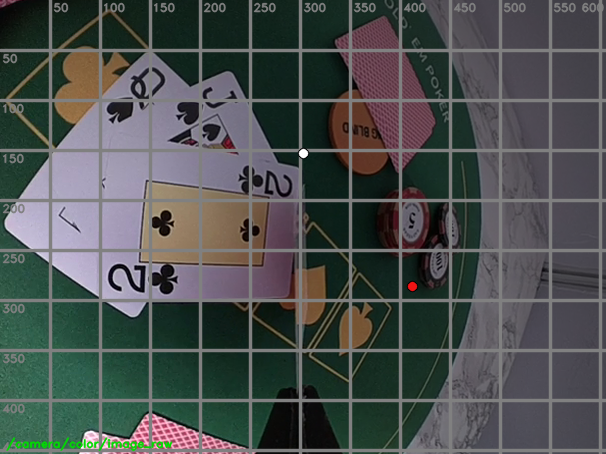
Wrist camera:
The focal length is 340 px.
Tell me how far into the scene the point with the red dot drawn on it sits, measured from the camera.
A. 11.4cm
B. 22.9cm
B
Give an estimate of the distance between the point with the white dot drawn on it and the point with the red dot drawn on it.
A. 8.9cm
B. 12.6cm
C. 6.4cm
B
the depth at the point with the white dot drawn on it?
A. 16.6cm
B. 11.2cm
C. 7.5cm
A
